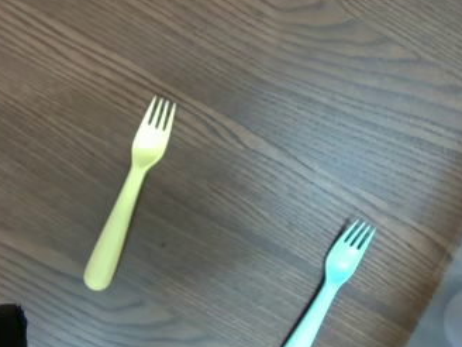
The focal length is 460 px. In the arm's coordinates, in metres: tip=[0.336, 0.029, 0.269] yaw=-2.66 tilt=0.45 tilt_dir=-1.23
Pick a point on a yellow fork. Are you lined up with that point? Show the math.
Yellow fork: pixel (150, 141)
Spot straight below the gripper: (228, 205)
Gap right in the picture ≈ -0.063 m
Gap up in the picture ≈ 0.051 m
Picture right, in the arm's axes = (cos(yaw), sin(yaw)) = (cos(-2.66), sin(-2.66)) = (-0.886, -0.463)
Picture up, in the arm's axes = (-sin(yaw), cos(yaw)) = (0.463, -0.886)
Move = gap right · picture right + gap up · picture up = -0.063 · (-0.886, -0.463) + 0.051 · (0.463, -0.886) = (0.079, -0.016) m
New position = tip + move = (0.336, 0.029) + (0.079, -0.016) = (0.415, 0.013) m
Distance to move = √(0.079² + (-0.016)²) = 0.081 m
Lined up (within 0.02 m)? 0.081 ≥ 0.02, so no
